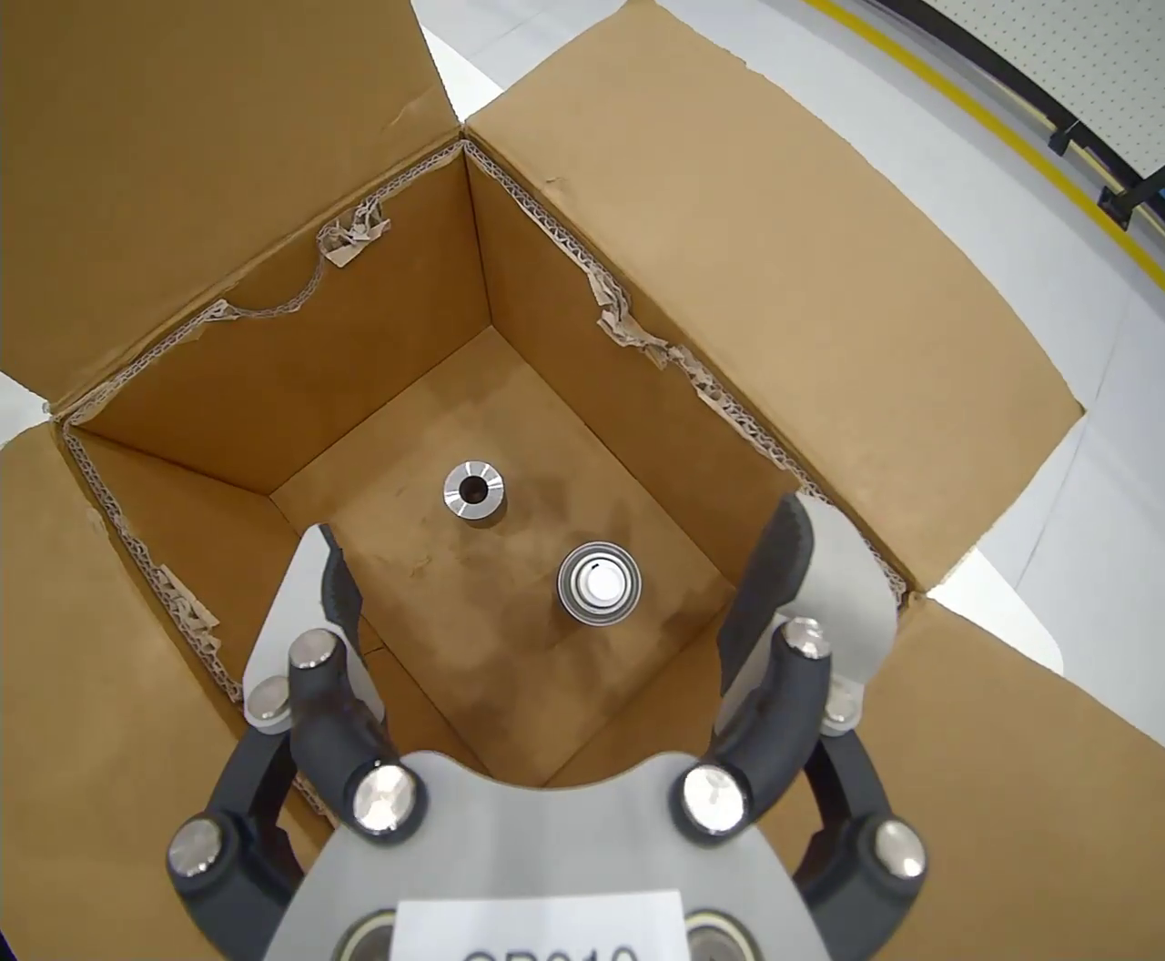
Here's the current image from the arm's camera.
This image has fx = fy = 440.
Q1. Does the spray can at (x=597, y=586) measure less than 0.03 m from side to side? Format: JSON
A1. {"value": false}

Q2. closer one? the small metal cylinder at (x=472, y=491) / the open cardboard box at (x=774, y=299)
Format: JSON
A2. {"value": "open cardboard box"}

